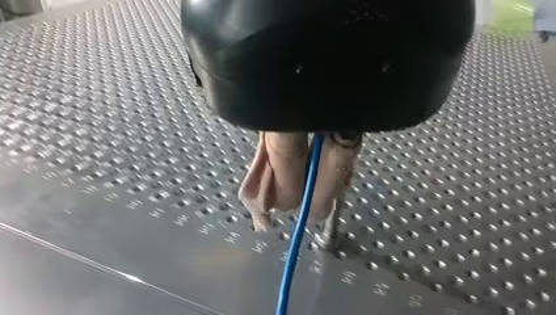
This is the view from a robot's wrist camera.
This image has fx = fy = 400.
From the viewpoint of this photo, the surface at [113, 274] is 23.8 centimeters away.
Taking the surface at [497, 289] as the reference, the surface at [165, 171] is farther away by 8.1 centimeters.
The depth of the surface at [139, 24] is 63.7 centimeters.
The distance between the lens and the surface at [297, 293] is 23.5 centimeters.
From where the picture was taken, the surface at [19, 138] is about 35.3 centimeters away.
